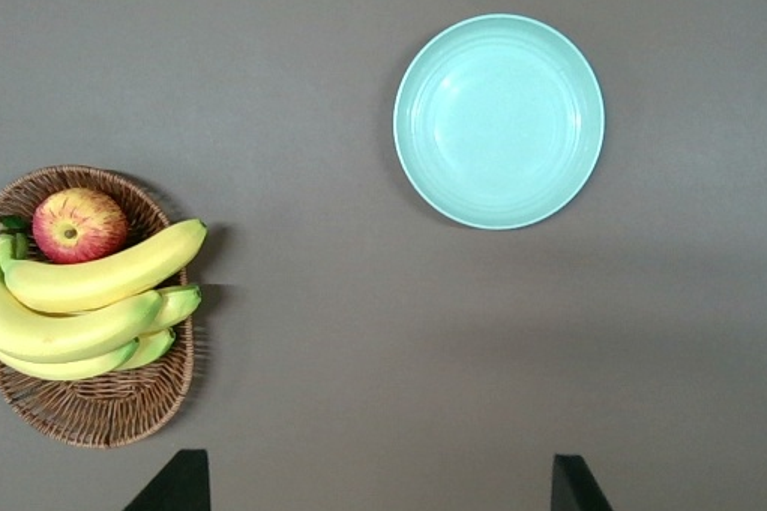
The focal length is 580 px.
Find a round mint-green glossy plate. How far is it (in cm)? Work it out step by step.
Position in the image: (499, 108)
Endpoints: (423, 197), (574, 46)
Size in pixels = sqrt((574 - 423)^2 + (197 - 46)^2) = 214 px
Real size: about 19.8 cm
Depth = focal length * real size / size in pixels = 580 * 19.8 / 214 = 53.7 cm
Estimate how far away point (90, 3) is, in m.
0.550
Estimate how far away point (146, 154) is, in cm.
57.0
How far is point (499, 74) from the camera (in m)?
0.559
